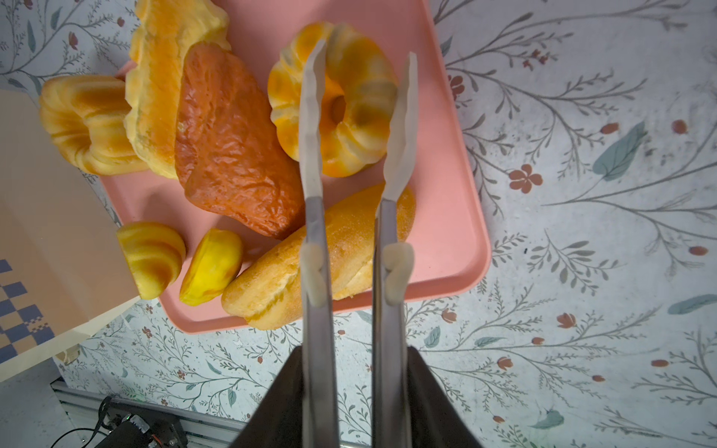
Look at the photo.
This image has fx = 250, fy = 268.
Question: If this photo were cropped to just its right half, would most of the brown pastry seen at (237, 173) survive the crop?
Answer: No

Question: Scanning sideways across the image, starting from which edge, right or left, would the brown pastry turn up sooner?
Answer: Left

